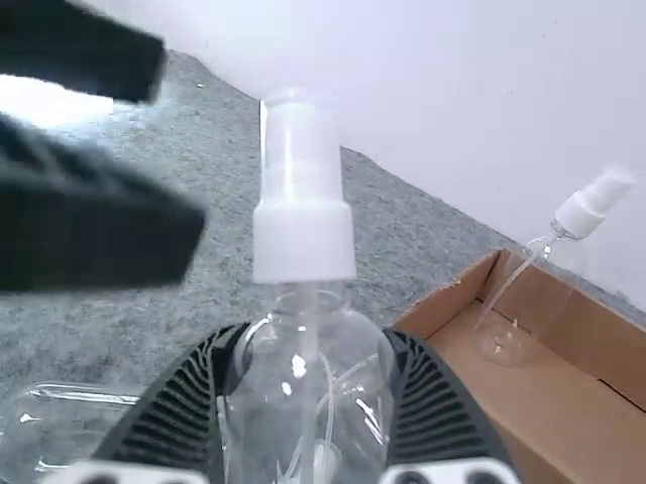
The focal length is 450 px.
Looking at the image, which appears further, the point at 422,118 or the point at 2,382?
the point at 422,118

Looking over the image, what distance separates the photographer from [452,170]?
502 millimetres

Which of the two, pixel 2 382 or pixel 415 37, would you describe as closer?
pixel 2 382

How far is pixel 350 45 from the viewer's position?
0.525 m

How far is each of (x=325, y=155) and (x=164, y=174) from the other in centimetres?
35.7

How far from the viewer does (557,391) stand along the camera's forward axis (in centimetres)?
31.6

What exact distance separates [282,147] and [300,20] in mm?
517

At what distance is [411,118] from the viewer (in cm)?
51.1

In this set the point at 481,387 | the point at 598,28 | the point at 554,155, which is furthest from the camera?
the point at 554,155

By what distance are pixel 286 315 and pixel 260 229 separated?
0.020m

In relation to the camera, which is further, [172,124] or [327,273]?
[172,124]

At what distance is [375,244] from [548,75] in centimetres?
22.0

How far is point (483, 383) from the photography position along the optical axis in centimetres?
30.7

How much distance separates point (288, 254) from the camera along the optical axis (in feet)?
0.313

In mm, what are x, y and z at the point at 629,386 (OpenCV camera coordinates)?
(207, 101, 318)

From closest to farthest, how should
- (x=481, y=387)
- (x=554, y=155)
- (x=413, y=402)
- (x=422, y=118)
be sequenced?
1. (x=413, y=402)
2. (x=481, y=387)
3. (x=554, y=155)
4. (x=422, y=118)

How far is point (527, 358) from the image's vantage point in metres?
0.336

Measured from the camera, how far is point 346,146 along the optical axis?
577mm

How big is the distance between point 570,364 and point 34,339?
0.356 metres

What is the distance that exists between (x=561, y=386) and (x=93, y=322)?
312 millimetres

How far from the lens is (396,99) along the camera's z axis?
51.4 cm

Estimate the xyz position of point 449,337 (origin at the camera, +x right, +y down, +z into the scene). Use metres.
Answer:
(0.087, 0.070, 0.336)

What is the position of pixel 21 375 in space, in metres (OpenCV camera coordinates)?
(-0.158, 0.068, 0.232)
